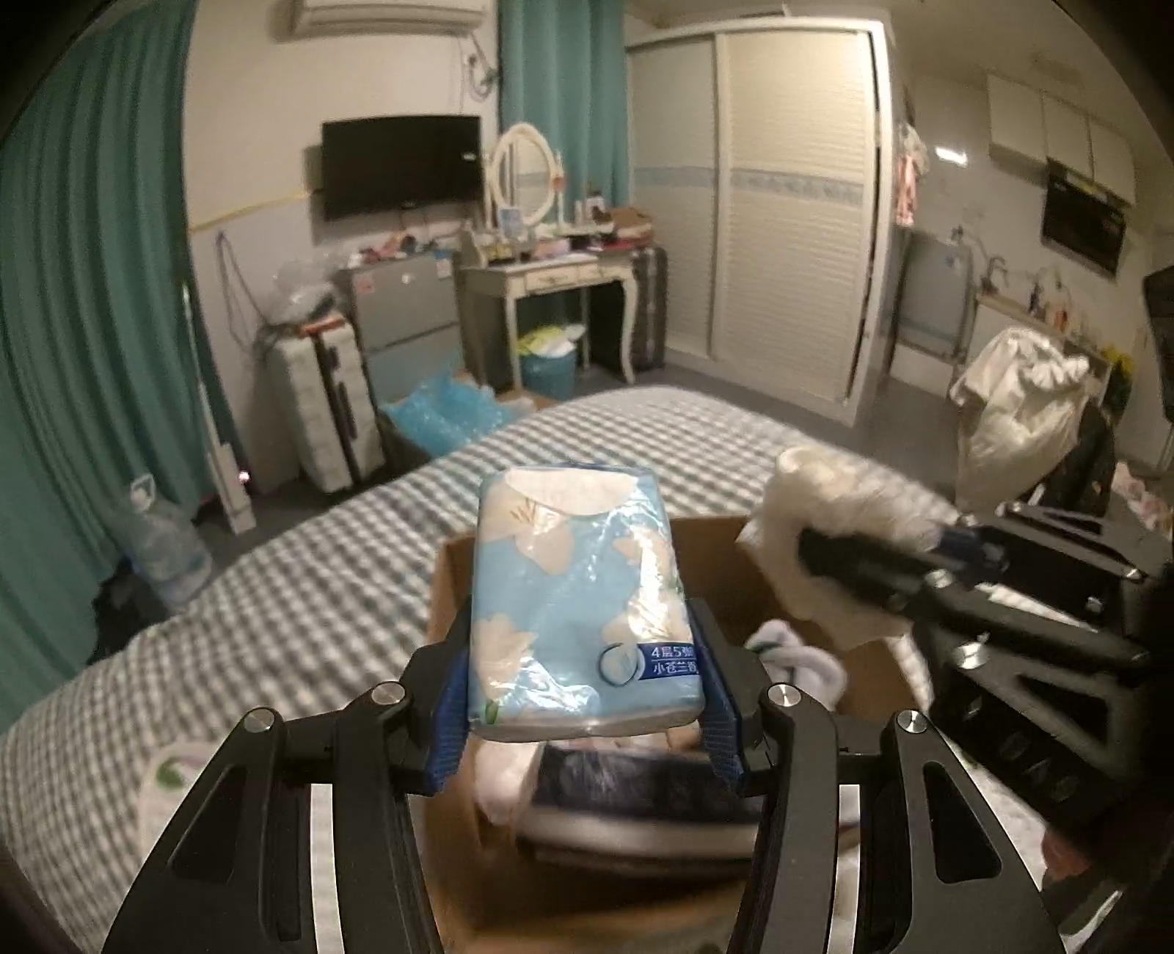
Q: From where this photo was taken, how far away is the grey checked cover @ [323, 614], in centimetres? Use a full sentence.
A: The grey checked cover @ [323, 614] lies at roughly 27.5 centimetres from the camera.
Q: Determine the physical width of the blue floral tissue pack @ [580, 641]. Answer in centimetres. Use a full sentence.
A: The blue floral tissue pack @ [580, 641] has a width of 4.8 centimetres.
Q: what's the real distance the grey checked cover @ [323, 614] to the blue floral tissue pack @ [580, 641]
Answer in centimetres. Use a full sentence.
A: Between the grey checked cover @ [323, 614] and the blue floral tissue pack @ [580, 641], the distance is 26.4 centimetres.
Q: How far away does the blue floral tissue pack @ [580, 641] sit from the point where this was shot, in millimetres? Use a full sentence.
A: The camera sees the blue floral tissue pack @ [580, 641] at a depth of 93 millimetres.
